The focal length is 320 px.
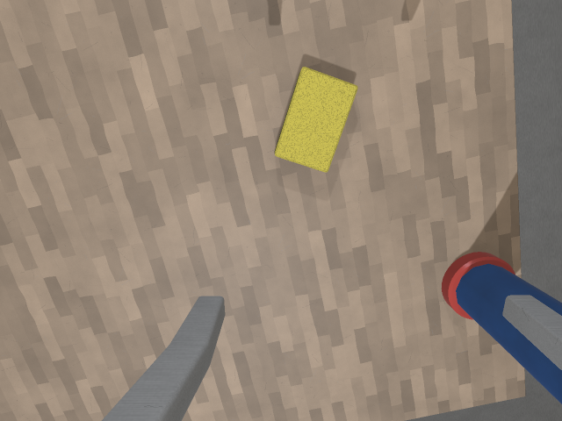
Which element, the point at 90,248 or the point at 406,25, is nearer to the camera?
the point at 406,25

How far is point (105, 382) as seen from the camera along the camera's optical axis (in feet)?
1.494

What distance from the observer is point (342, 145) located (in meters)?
0.386

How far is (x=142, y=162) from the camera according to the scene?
15.11 inches

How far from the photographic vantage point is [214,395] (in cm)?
46.6

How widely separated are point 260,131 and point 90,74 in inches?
7.73

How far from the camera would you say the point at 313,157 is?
358mm

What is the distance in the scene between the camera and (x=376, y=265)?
1.395ft

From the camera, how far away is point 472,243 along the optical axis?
42.2cm

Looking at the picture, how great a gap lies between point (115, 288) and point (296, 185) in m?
0.270

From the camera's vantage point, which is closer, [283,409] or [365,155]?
[365,155]

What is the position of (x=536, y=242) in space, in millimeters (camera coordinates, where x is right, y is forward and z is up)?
(994, 1258, -124)

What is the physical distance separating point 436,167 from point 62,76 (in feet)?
1.457

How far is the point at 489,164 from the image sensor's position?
39.8 centimetres

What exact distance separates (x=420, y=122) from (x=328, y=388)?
385 millimetres

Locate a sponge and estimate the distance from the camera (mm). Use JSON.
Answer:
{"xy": [315, 119], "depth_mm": 348}

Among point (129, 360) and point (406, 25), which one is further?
point (129, 360)

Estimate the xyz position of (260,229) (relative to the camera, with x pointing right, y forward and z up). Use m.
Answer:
(-0.026, 0.408, -0.024)
